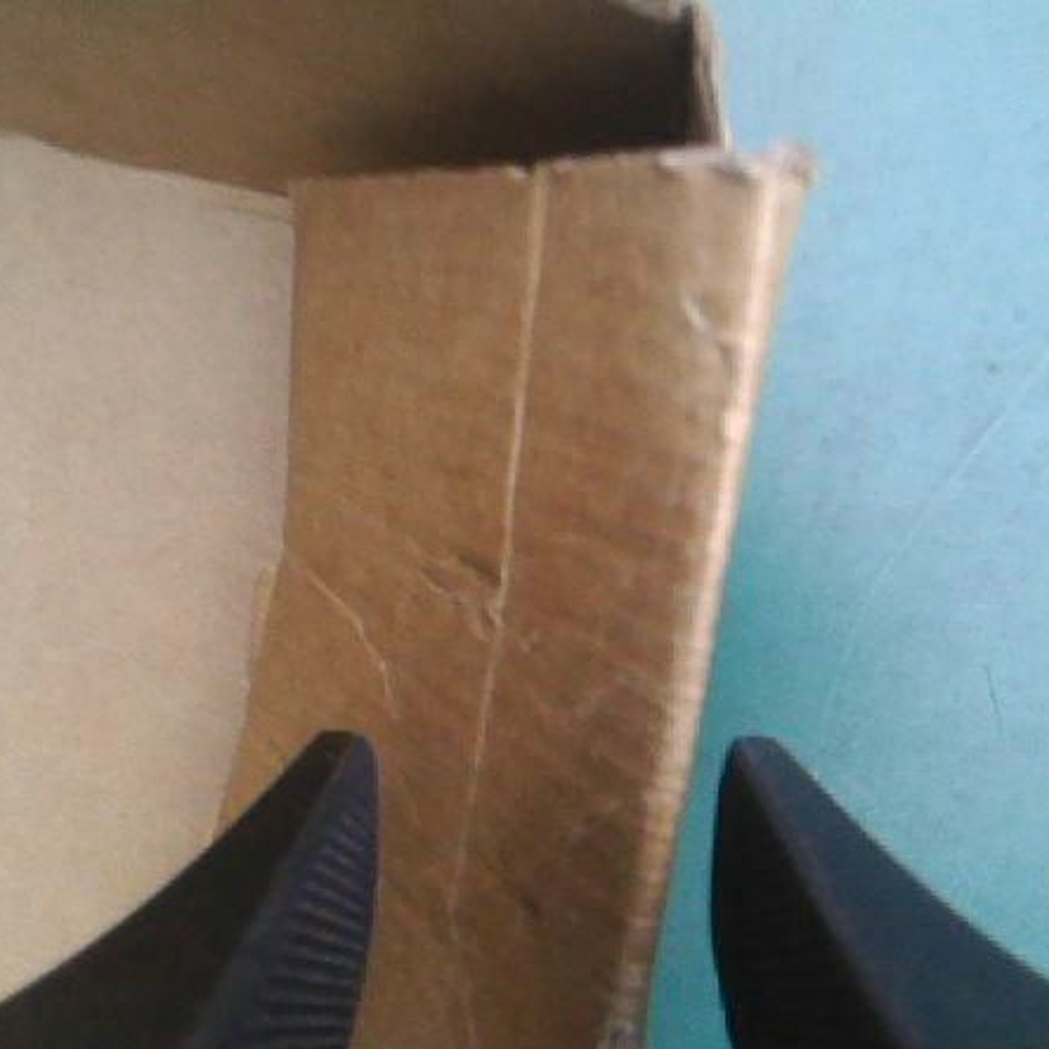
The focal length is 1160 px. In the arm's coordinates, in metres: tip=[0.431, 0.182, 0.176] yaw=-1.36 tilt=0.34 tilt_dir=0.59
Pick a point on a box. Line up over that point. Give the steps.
Box: at (268, 372)
Where the gripper would land: (544, 819)
Error right in the picture ≈ -0.060 m
Error up in the picture ≈ 0.052 m
Picture right, in the arm's axes = (cos(yaw), sin(yaw)) = (cos(-1.36), sin(-1.36)) = (0.209, -0.978)
Picture up, in the arm's axes = (-sin(yaw), cos(yaw)) = (0.978, 0.209)
Move = error right × picture right + error up × picture up = -0.060 × (0.209, -0.978) + 0.052 × (0.978, 0.209) = (0.038, 0.070) m
Target = tip + move = (0.431, 0.182) + (0.038, 0.070) = (0.469, 0.252) m
Distance to move = √(0.038² + 0.070²) = 0.080 m
Lined up before the move (within 0.02 m)? 0.080 ≥ 0.02, so no
